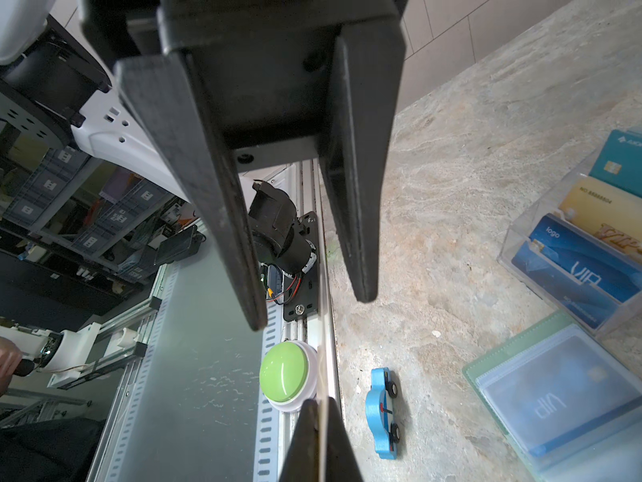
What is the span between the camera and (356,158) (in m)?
0.08

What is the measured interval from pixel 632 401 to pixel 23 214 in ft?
10.47

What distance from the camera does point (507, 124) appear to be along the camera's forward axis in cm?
39.8

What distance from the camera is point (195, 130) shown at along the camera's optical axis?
0.240ft

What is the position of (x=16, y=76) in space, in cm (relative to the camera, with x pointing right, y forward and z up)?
(-27.6, 24.8, 14.0)

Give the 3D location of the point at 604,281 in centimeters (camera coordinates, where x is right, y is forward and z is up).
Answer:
(23.0, 22.6, -3.1)

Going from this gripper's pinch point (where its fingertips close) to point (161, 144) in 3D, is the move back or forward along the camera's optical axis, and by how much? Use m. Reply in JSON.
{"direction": "back", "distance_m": 0.019}

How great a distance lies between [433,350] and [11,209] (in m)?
3.06

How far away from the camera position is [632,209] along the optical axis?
222 millimetres

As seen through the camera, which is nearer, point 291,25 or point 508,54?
point 291,25

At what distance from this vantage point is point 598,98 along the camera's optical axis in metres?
0.35

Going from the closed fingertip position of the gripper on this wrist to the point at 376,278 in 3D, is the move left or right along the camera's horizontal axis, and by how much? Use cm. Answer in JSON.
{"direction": "right", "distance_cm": 2.2}

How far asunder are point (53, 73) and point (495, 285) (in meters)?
0.49

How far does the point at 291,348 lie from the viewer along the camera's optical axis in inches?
13.89

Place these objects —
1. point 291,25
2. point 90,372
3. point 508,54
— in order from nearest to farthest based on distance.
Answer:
1. point 291,25
2. point 508,54
3. point 90,372

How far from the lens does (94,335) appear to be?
0.77 metres

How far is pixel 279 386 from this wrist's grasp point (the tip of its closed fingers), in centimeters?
27.3

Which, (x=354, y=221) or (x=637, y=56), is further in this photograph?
(x=637, y=56)

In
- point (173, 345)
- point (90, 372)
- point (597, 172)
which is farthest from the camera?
point (90, 372)

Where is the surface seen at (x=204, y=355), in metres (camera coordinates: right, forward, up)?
(-0.219, 0.491, -0.203)

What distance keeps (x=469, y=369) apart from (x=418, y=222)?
193mm

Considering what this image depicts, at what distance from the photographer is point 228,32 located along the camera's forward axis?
0.243 feet

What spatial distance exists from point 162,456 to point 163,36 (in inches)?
22.35

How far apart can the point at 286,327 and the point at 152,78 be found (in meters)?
0.39

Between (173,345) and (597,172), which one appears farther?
(173,345)

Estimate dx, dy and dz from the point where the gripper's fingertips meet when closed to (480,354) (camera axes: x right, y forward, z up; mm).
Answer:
(166, 182, -52)

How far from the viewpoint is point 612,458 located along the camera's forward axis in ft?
0.63
